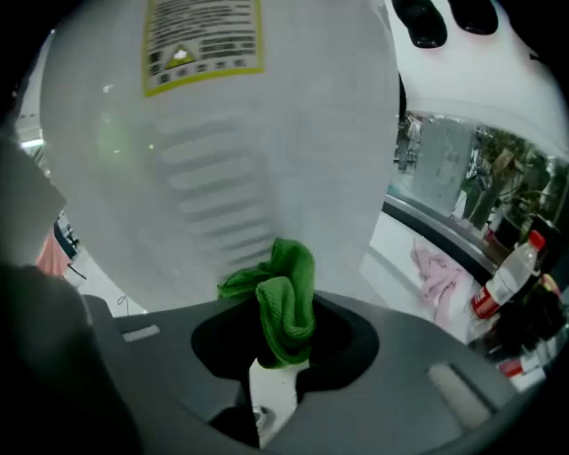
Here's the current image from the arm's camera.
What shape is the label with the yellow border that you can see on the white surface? The label looks rectangular.
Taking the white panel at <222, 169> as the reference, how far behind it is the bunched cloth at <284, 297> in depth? 26 mm
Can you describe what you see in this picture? My gripper is holding a green cloth in front of a large white surface with a label, and a pink cloth and a bottle with a red cap are off to the right.
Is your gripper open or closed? Closed on something.
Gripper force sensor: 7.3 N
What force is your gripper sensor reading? My gripper force sensor reads 7.3 N.
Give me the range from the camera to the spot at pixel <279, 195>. 83 mm
